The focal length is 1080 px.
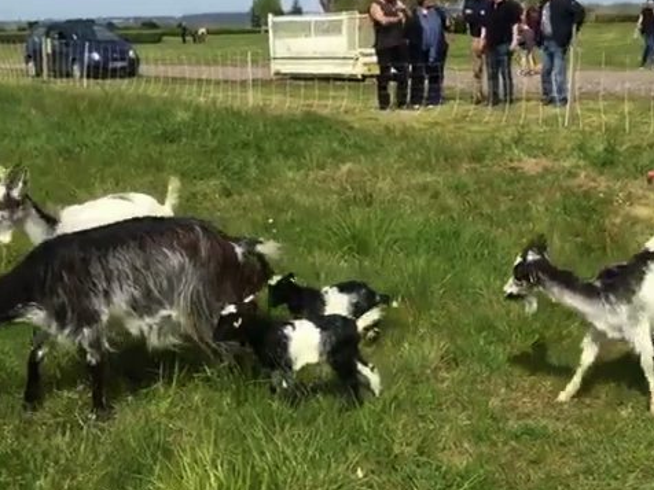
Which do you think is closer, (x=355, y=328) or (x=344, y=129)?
(x=355, y=328)

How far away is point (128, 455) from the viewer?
496cm

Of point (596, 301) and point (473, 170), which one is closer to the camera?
point (596, 301)

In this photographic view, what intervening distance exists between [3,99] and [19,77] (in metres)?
8.58

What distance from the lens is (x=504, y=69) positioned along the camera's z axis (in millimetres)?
18233

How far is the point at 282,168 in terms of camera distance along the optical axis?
12.1m

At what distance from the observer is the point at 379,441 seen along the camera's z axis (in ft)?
16.8

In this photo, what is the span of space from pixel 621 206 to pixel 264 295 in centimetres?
433

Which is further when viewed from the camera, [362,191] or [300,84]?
[300,84]

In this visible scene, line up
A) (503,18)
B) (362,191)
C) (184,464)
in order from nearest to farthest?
(184,464) → (362,191) → (503,18)

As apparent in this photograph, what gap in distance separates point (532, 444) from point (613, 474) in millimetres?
460

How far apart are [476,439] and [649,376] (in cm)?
103

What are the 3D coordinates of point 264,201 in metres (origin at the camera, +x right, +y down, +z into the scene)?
(-0.59, -0.42, 10.34)

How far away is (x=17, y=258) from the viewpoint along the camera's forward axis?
8.09 metres

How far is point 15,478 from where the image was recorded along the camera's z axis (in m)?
4.85

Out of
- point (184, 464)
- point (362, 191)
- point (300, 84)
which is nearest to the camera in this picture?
point (184, 464)

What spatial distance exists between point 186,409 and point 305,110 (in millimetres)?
12902

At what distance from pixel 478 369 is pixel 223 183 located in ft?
19.4

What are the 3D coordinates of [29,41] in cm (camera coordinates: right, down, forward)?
(-813, -556, 2995)

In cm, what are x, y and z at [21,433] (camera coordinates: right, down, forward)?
(-148, 91, 532)

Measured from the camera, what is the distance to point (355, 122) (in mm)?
16523

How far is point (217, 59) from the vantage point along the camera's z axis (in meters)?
35.6

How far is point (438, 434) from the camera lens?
526 centimetres
